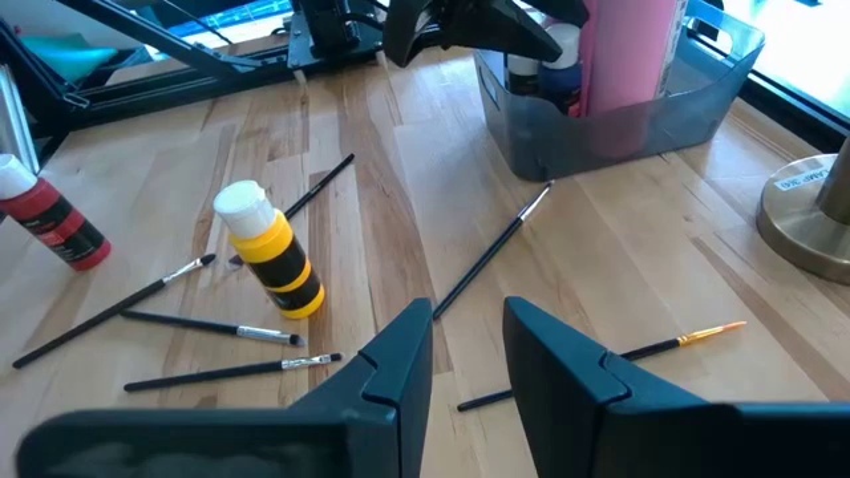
From the wrist camera's view, on which side of the gripper, right or left, could another object sit while sharing the white cap at (243,206)'s side?
left

With the picture turned half a revolution, where would the gripper lie relative to the yellow striped bottle at (263,240), right or left?
left

Which word, left or right, makes 'the white cap at (243,206) is not to the ___ of the gripper' false from the camera's view?
left

